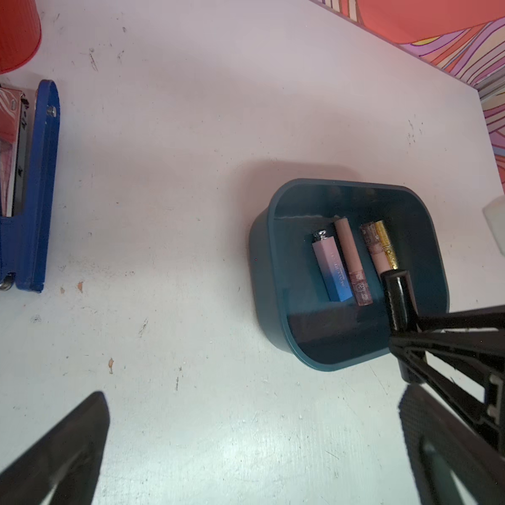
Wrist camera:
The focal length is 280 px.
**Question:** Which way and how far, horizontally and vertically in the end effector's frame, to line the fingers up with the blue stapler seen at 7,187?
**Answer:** 164 millimetres left, 35 millimetres up

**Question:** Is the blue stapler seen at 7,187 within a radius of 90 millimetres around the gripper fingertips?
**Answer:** No

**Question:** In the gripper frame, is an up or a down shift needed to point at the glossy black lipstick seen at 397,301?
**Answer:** Down

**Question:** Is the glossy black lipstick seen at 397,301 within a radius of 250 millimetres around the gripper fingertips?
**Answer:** Yes

